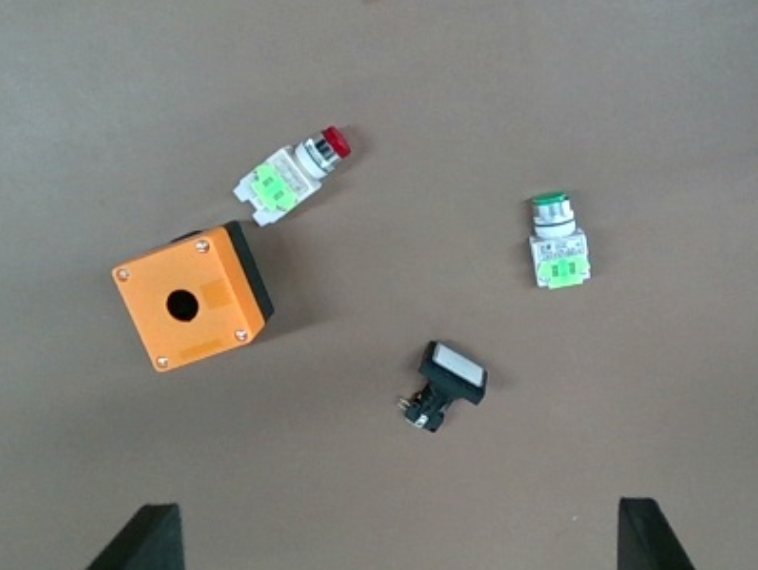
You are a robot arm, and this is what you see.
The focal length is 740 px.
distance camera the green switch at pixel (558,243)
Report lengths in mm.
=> Around 510 millimeters.
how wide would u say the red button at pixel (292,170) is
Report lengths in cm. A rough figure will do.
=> Around 4 centimeters.
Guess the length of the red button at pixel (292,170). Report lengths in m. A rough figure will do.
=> Around 0.08 meters.
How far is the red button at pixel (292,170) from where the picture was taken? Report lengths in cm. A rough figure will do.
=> Around 50 centimeters.
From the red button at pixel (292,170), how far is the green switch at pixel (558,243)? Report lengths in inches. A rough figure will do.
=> Around 7 inches.
